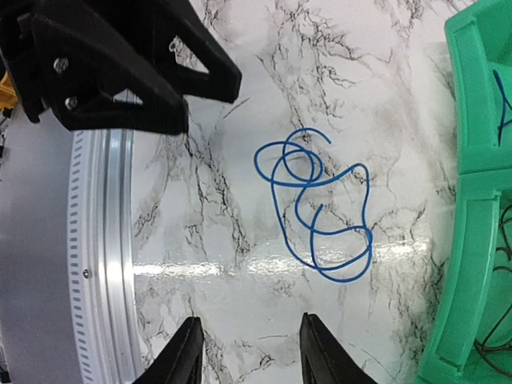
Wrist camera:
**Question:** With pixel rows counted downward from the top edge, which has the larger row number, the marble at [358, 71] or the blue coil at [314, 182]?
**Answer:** The blue coil.

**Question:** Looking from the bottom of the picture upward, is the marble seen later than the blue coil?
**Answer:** Yes.

